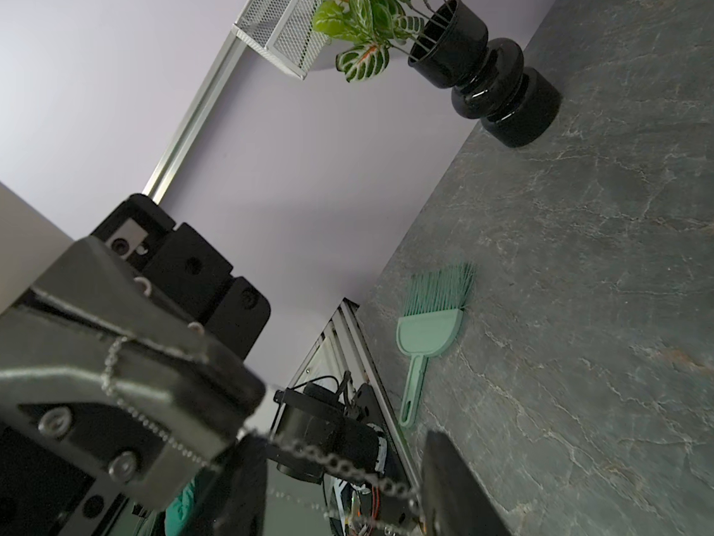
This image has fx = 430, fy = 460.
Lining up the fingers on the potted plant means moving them 2.6 cm right and 6.7 cm up.
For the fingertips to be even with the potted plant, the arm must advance 44.2 cm.
